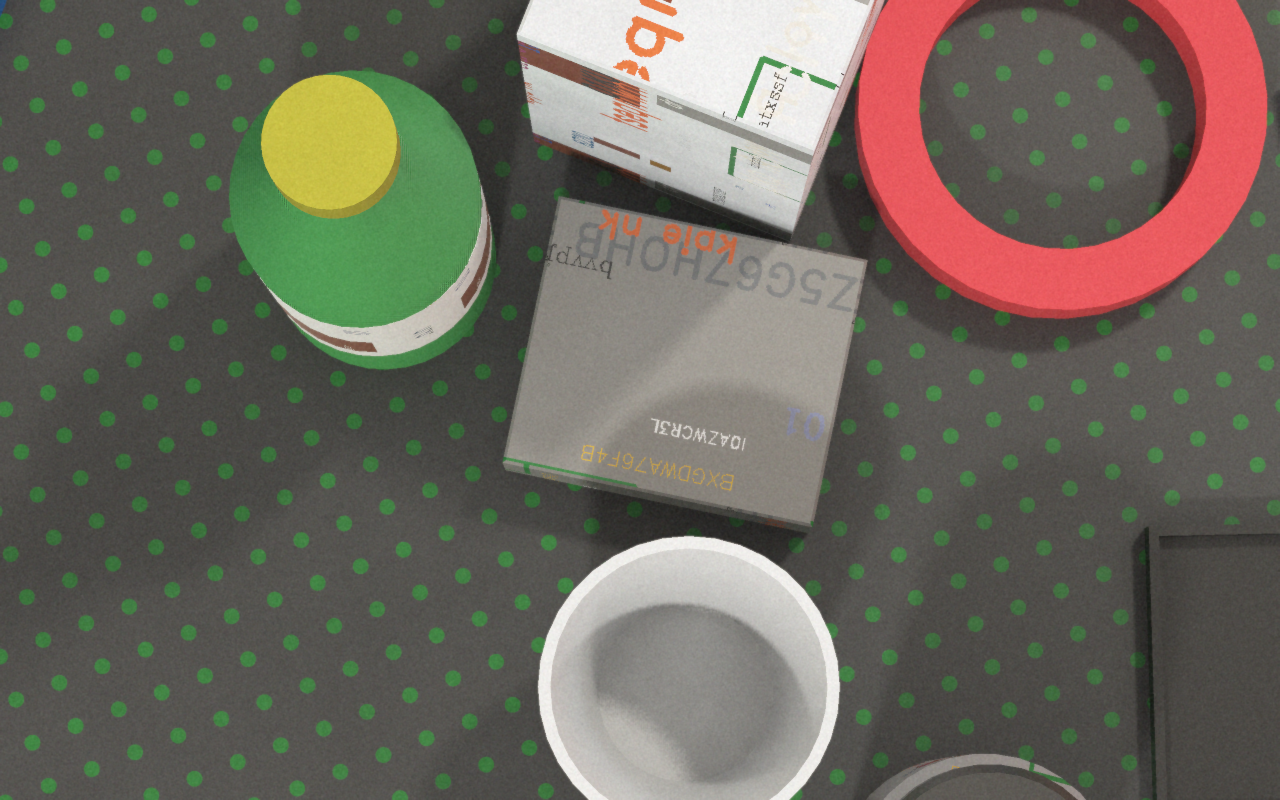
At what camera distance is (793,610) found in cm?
121.7

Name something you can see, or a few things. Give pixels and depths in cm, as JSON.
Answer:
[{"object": "box", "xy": [684, 364], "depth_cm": 126.5}, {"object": "bottle", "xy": [365, 218], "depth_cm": 109.7}]

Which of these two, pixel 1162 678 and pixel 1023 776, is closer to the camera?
pixel 1023 776

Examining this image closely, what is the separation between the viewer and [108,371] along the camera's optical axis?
1.296m

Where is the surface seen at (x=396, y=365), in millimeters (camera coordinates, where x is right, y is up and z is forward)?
(-65, 9, 1288)

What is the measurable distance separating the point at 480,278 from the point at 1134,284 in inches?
6.85

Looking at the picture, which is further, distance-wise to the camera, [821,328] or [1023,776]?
[821,328]

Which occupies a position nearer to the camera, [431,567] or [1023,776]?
[1023,776]

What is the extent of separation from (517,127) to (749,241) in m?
0.077

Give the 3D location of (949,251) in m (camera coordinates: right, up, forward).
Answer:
(0.082, 0.039, 1.275)

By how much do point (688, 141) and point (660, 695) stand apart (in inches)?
6.90

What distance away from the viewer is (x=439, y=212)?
1140 mm

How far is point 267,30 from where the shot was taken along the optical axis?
1304mm

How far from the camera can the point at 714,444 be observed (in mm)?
1264

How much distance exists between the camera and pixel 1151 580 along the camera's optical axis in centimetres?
128.1

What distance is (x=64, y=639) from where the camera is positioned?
50.80 inches

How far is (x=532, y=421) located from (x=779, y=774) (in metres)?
0.117

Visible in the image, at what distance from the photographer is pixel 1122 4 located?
1.304 metres
